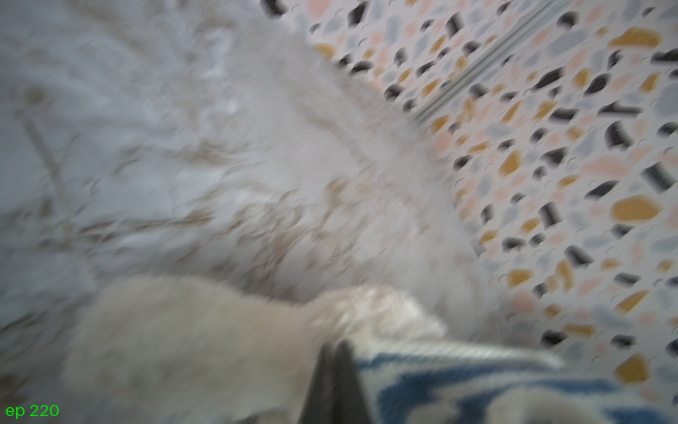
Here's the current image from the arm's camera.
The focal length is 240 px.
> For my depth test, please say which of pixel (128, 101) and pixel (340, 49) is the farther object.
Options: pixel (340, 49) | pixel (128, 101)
pixel (340, 49)
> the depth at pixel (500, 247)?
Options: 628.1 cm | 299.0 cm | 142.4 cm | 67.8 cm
67.8 cm
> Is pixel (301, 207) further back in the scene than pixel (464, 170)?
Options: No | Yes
No
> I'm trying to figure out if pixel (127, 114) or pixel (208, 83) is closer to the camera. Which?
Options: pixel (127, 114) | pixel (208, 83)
pixel (127, 114)
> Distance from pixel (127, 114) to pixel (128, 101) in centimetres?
1.3 cm.
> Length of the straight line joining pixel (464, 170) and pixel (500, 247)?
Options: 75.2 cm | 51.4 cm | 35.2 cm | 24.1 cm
24.1 cm
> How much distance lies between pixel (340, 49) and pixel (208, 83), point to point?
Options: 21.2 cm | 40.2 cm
40.2 cm
